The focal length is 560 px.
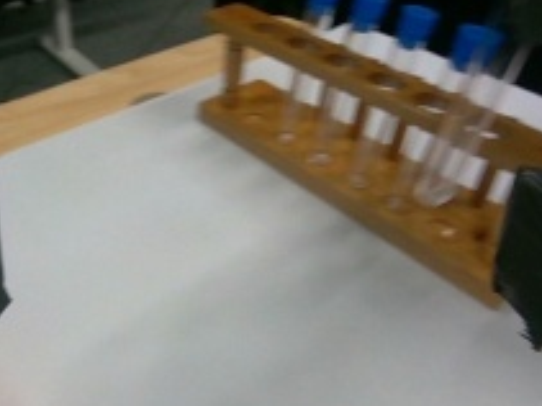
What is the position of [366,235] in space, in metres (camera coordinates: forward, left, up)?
(0.345, -0.055, -0.019)

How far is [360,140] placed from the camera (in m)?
0.392

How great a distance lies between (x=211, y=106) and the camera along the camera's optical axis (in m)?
0.412

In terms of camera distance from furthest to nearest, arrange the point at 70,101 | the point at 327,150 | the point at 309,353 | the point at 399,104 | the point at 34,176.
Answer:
the point at 70,101
the point at 327,150
the point at 34,176
the point at 399,104
the point at 309,353

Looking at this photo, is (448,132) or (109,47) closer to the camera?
(448,132)

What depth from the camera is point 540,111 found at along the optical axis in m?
0.487

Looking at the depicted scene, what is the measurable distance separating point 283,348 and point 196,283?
0.058 meters

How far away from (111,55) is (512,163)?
1.752m

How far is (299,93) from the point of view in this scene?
15.28 inches

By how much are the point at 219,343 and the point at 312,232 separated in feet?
0.324

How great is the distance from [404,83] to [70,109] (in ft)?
0.915

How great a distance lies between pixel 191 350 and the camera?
266mm

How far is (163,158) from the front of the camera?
1.250ft

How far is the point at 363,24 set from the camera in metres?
0.313

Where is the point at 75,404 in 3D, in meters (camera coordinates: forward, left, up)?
(0.237, 0.085, -0.087)

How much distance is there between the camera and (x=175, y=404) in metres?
0.244

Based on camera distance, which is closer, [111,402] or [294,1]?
[111,402]
